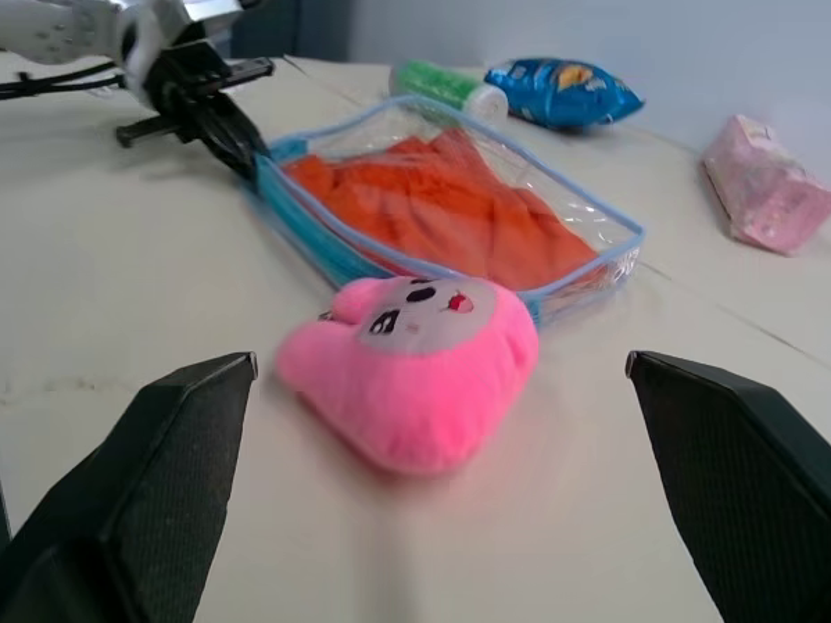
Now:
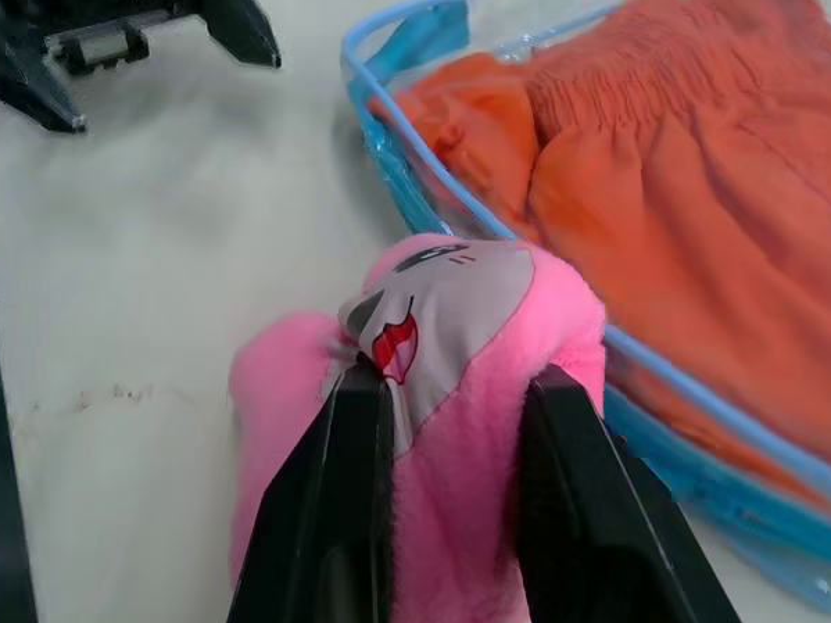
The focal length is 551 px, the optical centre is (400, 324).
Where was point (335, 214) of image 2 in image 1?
[264, 308]
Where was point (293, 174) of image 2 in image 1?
[233, 276]
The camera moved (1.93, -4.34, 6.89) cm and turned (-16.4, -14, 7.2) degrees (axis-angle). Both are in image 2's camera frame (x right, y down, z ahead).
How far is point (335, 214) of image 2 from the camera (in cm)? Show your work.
Same point in image 1: (264, 308)
Lens distortion: small
Corrected for the turn = (264, 308) rotated by (16.4, 14, -7.2) degrees = (388, 156)
Parallax in y = 156 − 214 = -58 px
Pixels from centre = 156 − 324 = -168 px
Depth = (focal length × move down − pixels from centre × move ahead) / parallax = (551 × (-4.34) − (-168) × 6.89) / (-58) = (-2391.34 − (-1157.52)) / (-58) = -1233.82 / (-58) = 21.3 cm
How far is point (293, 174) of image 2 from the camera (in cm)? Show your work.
Same point in image 1: (233, 276)
Lens distortion: small
Corrected for the turn = (233, 276) rotated by (16.4, 14, -7.2) degrees = (352, 128)
Parallax in x = 352 − 293 = 59 px
Pixels from centre = 352 − 400 = -48 px
Depth = (focal length × move right − pixels from centre × move ahead) / parallax = (551 × 1.93 − (-48) × 6.89) / 59 = (1063.43 − (-330.72)) / 59 = 1394.15 / 59 = 23.6 cm
